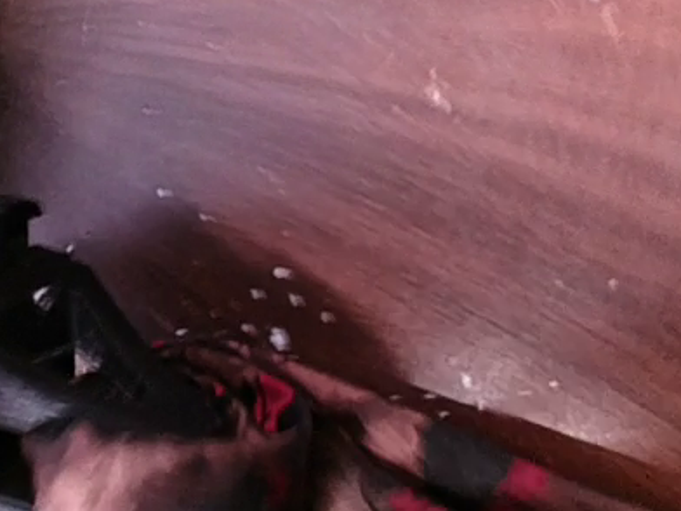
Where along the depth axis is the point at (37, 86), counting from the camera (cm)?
Close to 23.6 centimetres.
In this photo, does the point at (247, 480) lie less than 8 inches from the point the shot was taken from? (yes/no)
yes
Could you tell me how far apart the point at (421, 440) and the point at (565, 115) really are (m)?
roughly 0.062 metres
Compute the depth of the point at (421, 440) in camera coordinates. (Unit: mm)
Roughly 105 millimetres from the viewpoint.
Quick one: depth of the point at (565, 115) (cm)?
8.9 centimetres from the camera.
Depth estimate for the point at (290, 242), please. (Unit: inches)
It's roughly 5.2 inches from the lens.
